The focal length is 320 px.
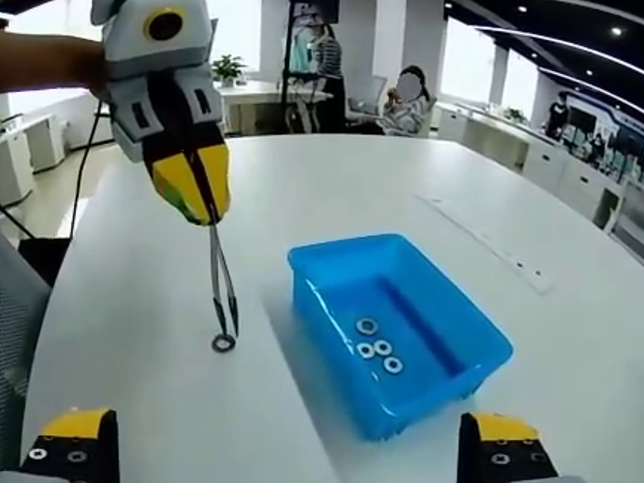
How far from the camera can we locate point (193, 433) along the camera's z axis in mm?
165

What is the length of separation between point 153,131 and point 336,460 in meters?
0.24

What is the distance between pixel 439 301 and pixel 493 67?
20.746ft

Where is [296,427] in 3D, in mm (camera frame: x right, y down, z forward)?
(-15, 123, 181)

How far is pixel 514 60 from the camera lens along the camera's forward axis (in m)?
4.56

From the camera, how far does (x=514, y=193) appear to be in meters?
0.70

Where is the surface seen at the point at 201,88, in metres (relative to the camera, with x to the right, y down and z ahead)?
(-0.083, -0.114, 0.196)

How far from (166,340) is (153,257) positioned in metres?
0.13

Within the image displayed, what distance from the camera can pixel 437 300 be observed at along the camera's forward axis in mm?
263

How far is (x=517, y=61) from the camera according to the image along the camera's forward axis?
179.97 inches

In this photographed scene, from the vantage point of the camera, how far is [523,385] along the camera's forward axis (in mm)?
220

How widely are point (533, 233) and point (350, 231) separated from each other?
1.254 feet

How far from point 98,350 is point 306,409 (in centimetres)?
18.1

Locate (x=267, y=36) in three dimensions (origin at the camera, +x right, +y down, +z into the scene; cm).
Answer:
(-64.1, -279.9, 353.8)

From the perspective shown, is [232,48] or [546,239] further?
[232,48]

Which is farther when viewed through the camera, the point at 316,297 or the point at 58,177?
the point at 58,177

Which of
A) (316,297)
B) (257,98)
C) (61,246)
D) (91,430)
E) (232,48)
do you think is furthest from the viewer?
(232,48)

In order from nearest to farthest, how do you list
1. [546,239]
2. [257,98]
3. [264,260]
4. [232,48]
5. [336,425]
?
1. [336,425]
2. [264,260]
3. [546,239]
4. [257,98]
5. [232,48]

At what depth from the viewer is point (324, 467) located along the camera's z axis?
0.520 feet

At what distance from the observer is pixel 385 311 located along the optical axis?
285 mm

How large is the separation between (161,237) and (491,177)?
834 mm

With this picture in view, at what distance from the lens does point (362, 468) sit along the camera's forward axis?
6.27 inches

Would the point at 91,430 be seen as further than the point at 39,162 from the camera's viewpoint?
No
